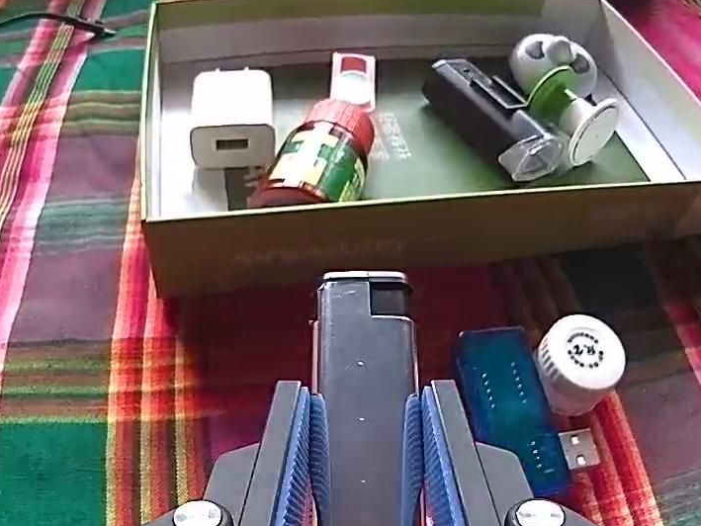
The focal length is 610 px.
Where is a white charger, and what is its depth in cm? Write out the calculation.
Location: (231, 104)
Opposite edges: (190, 118), (272, 118)
Size in the image = 272 − 190 = 82 px
Actual size ≈ 3.1 cm
Distance = focal length × actual size / size in the image = 610 × 3.1 / 82 = 23.1 cm
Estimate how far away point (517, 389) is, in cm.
17.0
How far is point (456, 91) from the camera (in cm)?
25.5
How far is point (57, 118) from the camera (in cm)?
24.7
